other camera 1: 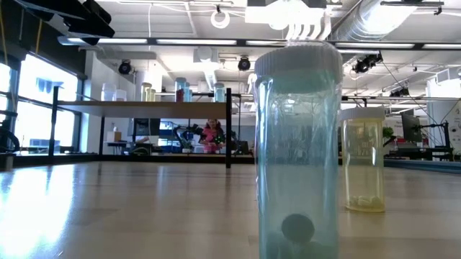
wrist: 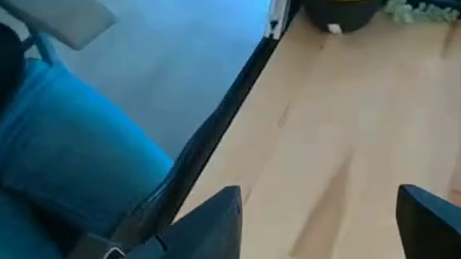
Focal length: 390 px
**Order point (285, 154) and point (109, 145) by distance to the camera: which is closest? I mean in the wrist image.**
point (285, 154)

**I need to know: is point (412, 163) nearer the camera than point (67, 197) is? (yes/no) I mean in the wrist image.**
yes

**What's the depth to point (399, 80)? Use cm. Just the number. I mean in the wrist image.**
39.8

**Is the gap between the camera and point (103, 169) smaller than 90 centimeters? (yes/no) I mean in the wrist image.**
yes

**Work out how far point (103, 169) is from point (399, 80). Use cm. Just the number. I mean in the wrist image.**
45.0

